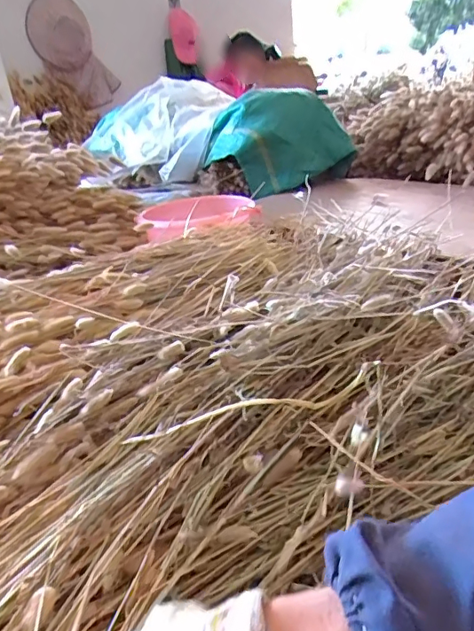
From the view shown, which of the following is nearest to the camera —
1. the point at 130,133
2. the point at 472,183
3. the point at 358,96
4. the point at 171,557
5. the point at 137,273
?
the point at 171,557

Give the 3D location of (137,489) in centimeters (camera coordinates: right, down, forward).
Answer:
(-8.7, 15.3, 46.0)

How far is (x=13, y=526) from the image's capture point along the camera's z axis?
1.513ft

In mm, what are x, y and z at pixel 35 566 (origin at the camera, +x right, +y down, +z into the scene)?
(-151, 188, 396)

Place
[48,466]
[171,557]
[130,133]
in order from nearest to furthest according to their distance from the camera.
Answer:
[171,557], [48,466], [130,133]

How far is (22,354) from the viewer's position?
0.584 meters

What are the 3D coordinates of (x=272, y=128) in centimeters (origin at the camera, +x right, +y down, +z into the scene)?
(9.0, -47.1, 128.7)

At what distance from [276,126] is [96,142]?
2.397 ft

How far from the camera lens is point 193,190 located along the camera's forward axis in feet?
4.781

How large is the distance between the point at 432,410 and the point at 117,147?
1373 mm

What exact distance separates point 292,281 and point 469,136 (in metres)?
0.951

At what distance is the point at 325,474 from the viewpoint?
49.3 cm

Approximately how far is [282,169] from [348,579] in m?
1.187

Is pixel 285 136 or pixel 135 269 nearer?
pixel 135 269

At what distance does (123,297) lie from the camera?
66.5 cm

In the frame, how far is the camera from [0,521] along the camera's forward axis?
0.473m

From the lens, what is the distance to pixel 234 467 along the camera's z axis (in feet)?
1.587

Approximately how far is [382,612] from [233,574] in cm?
17.3

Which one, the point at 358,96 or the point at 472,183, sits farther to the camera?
the point at 358,96

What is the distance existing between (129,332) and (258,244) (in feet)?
0.914

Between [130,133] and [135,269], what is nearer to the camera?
[135,269]

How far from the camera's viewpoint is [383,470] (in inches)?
20.30

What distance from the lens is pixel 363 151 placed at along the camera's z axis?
1718 millimetres
